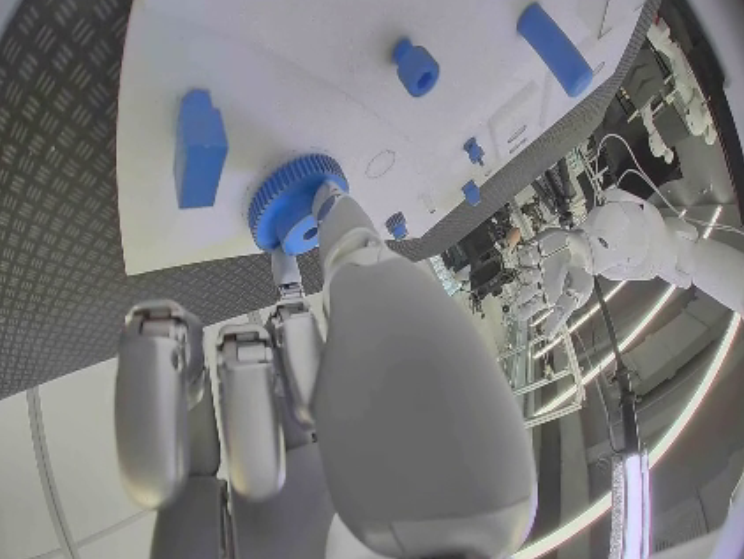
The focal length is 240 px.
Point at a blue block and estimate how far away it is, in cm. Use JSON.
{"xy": [201, 140], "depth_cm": 5.0}
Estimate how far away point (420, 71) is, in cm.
6.2
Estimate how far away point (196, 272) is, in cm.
14.4
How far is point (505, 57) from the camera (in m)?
0.099
